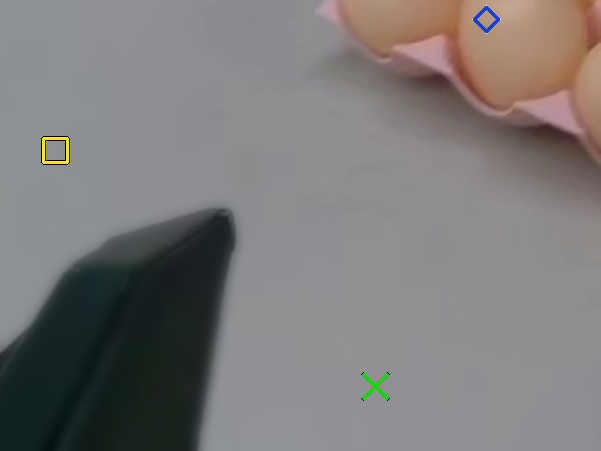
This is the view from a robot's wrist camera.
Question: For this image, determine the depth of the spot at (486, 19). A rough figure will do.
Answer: roughly 25 centimetres

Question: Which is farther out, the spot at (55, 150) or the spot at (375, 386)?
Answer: the spot at (55, 150)

